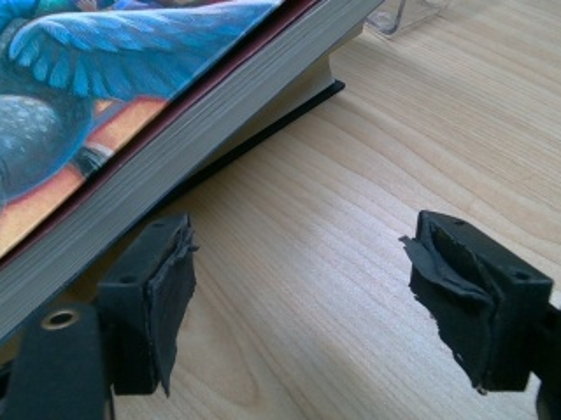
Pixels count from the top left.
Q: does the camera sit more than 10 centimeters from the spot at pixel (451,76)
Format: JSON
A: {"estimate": true}
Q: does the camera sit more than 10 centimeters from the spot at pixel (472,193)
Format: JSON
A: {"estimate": true}
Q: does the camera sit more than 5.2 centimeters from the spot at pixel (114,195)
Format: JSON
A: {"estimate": true}
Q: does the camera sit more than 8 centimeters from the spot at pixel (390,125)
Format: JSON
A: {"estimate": true}
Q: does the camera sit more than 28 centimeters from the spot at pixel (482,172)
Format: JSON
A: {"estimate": false}
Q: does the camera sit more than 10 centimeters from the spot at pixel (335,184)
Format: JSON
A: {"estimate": true}
